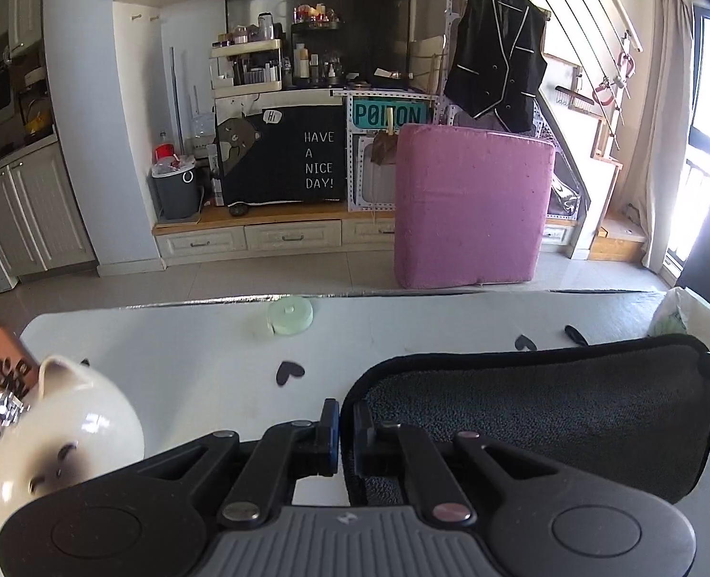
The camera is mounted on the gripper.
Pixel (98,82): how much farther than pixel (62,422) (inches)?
36.6
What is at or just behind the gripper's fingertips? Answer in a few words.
The edge of a black cloth
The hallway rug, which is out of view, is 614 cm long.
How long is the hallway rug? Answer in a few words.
614 cm
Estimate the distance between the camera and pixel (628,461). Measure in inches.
8.6
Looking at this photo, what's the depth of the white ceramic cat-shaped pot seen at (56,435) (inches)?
6.2
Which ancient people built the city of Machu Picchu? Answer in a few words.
The Inca
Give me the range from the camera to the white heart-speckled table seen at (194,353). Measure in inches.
13.4
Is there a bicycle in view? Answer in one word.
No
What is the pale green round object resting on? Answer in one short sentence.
The pale green round object is on the white table.
